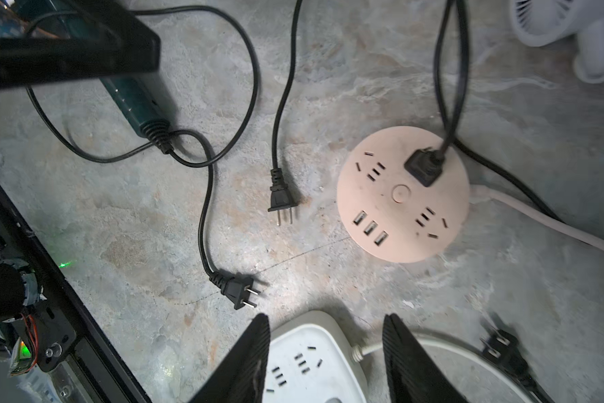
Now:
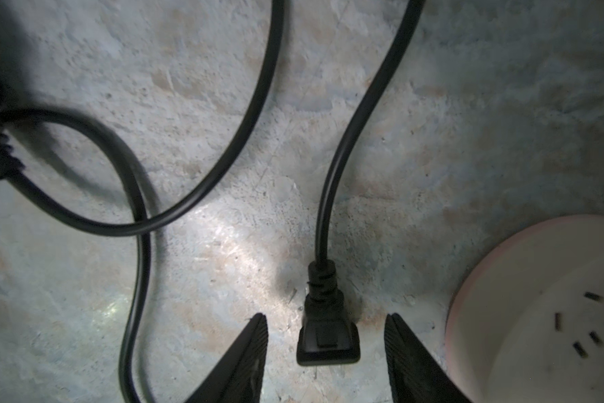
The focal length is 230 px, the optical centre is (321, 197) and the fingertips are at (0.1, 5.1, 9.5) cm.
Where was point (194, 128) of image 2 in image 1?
[229, 128]
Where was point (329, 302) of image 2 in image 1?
[279, 183]
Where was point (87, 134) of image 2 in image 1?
[194, 135]
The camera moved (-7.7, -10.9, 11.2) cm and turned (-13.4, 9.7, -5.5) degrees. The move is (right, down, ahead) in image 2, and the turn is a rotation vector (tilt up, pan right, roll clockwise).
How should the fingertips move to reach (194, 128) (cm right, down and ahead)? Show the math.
Match in image 1: (229, 128)
Lens distortion: small, but non-square pixels can throw off triangulation
Depth ≈ 9.4 cm
Right of the camera ≈ -5.2 cm
Down from the camera ≈ -2.6 cm
Offset = (right, down, depth) - fingertips = (-5.2, -2.6, 9.4) - (0.1, 5.1, 9.5) = (-5.3, -7.7, -0.1) cm
Between the fingers? no
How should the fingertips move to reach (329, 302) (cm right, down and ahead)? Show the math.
Match in image 1: (279, 183)
Lens distortion: small
Without the rotation = (279, 183) rotated by (13.4, -9.7, 5.5) degrees = (238, 119)
Shift in y = 119 - 302 = -183 px
Pixels from centre = 119 - 197 = -78 px
Depth = (focal length · move down - pixels from centre · move ahead) / shift = (230 · (-10.9) - (-78) · 11.2) / (-183) = (-2507 - (-873.6)) / (-183) = -1633.4 / (-183) = 8.9 cm
Right of the camera ≈ 0.3 cm
Down from the camera ≈ 3.8 cm
Offset = (right, down, depth) - fingertips = (0.3, 3.8, 8.9) - (0.1, 5.1, 9.5) = (0.2, -1.3, -0.6) cm
Between the fingers? maybe
